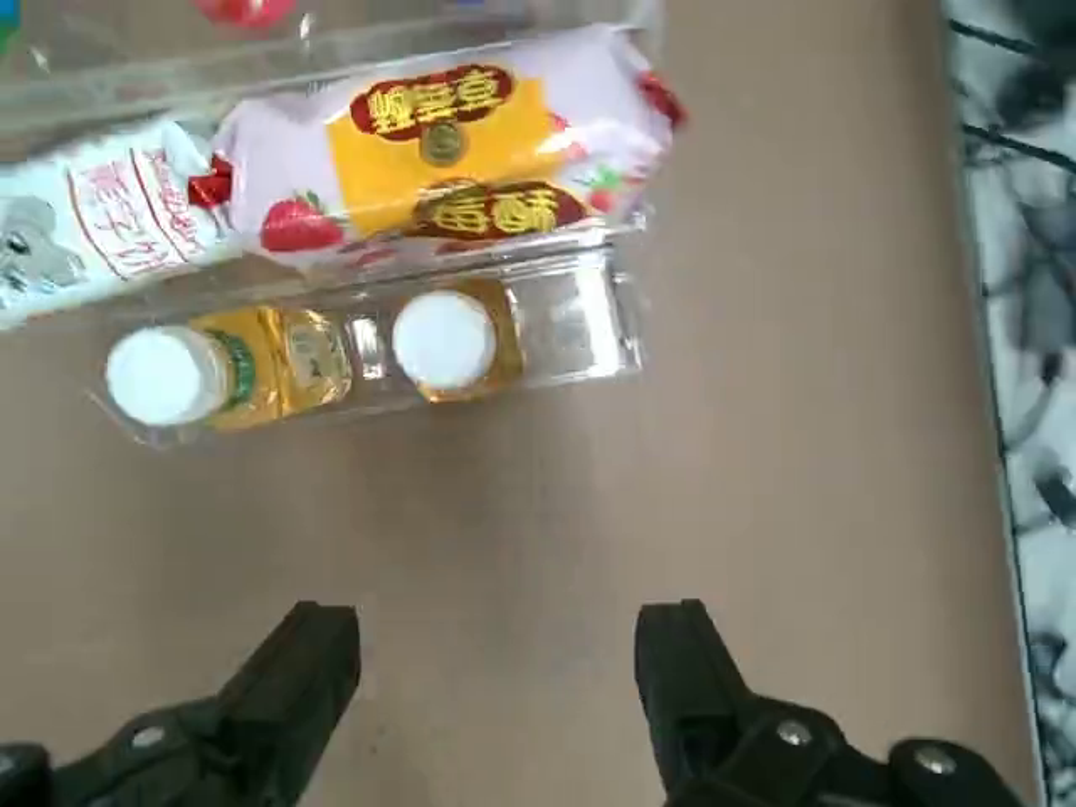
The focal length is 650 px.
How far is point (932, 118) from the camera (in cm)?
40.8
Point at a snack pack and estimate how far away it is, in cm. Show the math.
Position in the image: (464, 150)
Edge pixels: (202, 206), (677, 102)
Apparent size = √((677 − 202)² + (206 − 102)²) = 486 px
True size ≈ 18.0 cm
Distance = focal length × true size ÷ apparent size = 650 × 18.0 ÷ 486 = 24.1 cm
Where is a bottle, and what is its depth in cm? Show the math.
Position in the image: (244, 369)
Edge pixels: (216, 315), (239, 427)
Apparent size = √((239 − 216)² + (427 − 315)²) = 114 px
True size ≈ 5.6 cm
Distance = focal length × true size ÷ apparent size = 650 × 5.6 ÷ 114 = 31.9 cm
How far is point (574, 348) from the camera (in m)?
0.420
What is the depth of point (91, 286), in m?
0.259
